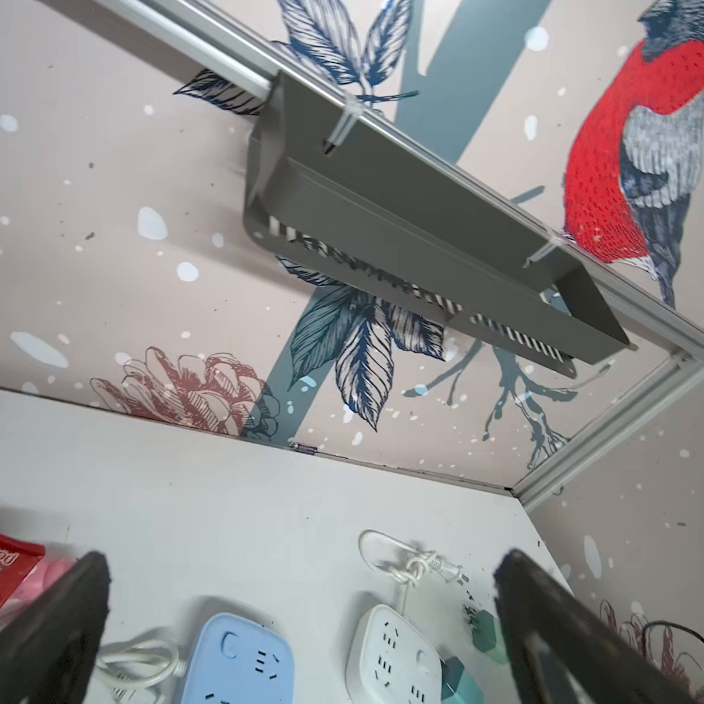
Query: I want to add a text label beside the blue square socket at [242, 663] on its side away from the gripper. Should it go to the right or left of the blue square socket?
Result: left
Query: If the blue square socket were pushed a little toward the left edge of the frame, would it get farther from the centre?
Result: yes
